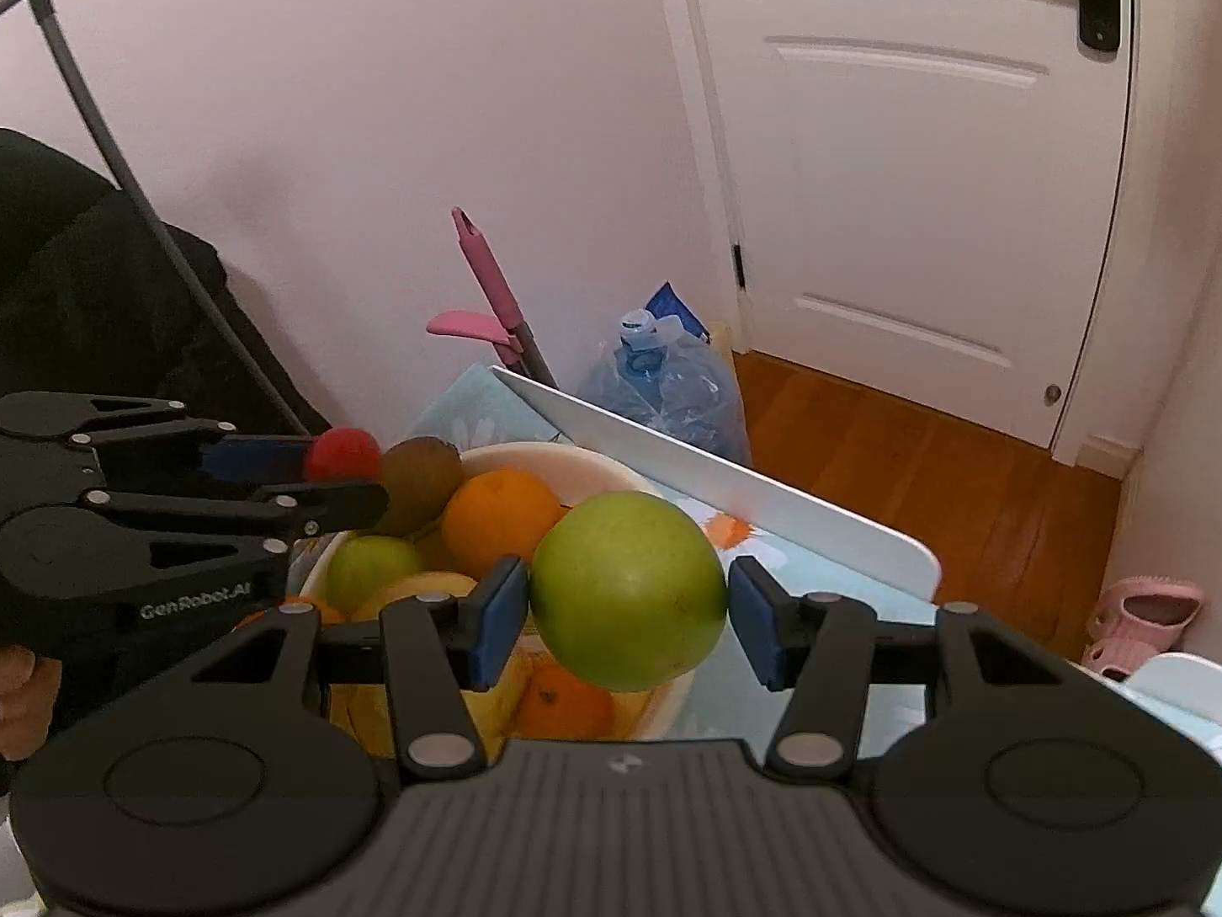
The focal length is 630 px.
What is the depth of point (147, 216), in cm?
37.4
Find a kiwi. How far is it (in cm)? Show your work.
Position in the image: (420, 469)
Edges: (415, 533), (426, 437)
Size in the image = sqrt((426 - 415)^2 + (533 - 437)^2) = 97 px
Real size ≈ 4.7 cm
Depth = focal length * real size / size in the image = 630 * 4.7 / 97 = 30.5 cm
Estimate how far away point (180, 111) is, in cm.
49.0
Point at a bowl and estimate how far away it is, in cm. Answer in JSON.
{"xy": [574, 473], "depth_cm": 31.0}
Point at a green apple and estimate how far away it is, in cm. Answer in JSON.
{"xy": [369, 564], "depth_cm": 26.1}
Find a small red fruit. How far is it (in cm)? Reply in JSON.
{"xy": [341, 454], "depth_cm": 21.4}
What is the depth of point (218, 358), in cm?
50.0
